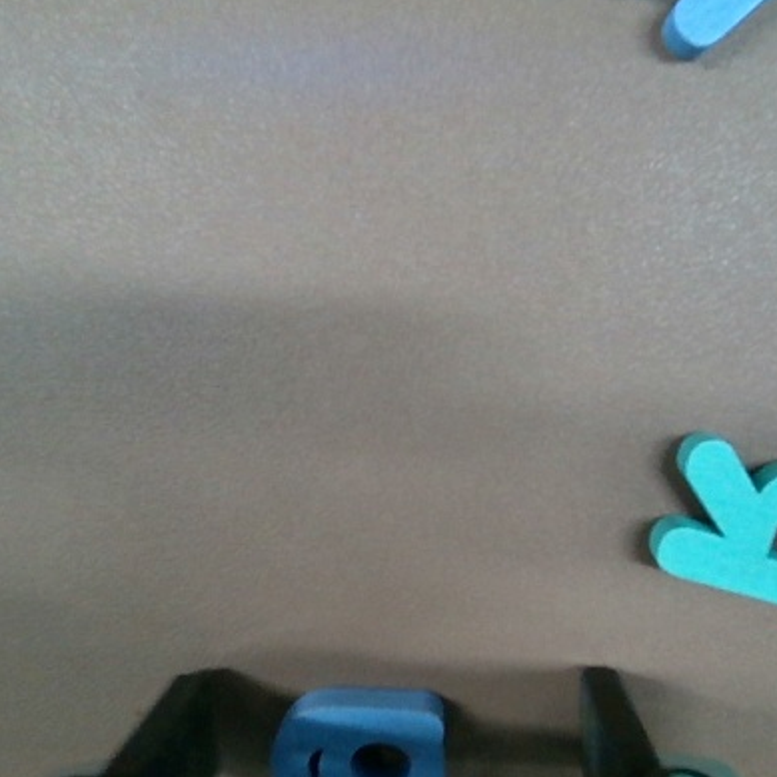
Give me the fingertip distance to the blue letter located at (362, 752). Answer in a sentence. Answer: The gap between the jaw tips and the blue letter located at (362, 752) is about 0.6 inches.
